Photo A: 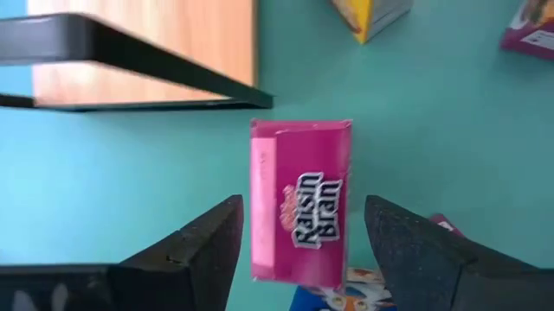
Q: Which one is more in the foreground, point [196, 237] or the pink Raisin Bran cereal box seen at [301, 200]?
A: point [196, 237]
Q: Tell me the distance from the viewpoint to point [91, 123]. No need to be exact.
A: ~27 cm
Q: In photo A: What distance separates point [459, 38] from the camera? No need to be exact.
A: ~20 cm
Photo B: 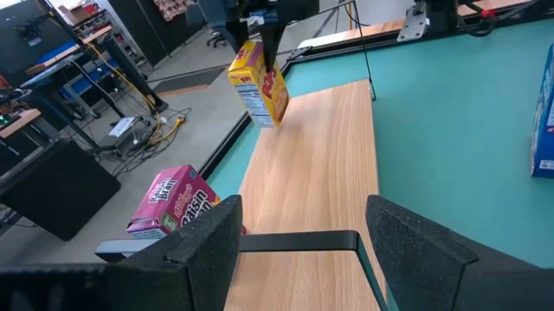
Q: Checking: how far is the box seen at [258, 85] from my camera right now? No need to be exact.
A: ~40 cm
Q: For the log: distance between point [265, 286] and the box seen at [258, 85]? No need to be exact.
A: ~26 cm
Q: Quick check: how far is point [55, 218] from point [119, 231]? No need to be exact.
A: ~53 cm
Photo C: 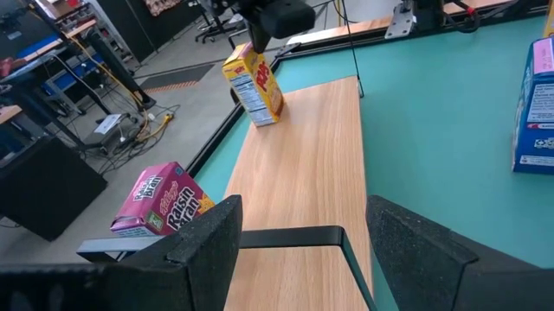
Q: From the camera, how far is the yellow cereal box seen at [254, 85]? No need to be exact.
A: ~43 cm
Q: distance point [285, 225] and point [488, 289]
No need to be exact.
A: ~27 cm
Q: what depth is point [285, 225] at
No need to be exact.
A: ~32 cm
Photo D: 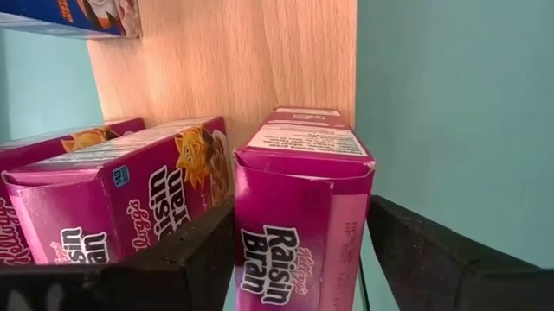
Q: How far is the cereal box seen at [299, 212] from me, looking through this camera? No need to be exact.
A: ~8 cm
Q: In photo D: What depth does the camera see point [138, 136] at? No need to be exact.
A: ~15 cm
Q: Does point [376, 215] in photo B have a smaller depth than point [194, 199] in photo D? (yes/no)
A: yes
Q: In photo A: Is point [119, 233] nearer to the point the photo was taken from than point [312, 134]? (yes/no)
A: no
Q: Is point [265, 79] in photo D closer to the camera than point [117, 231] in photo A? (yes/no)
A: yes
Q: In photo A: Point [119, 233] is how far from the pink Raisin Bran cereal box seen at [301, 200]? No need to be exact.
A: ~23 cm
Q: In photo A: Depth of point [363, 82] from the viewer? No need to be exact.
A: ~21 cm
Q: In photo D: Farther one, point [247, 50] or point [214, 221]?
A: point [247, 50]
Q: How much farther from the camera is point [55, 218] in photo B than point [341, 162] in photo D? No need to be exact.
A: 203 cm
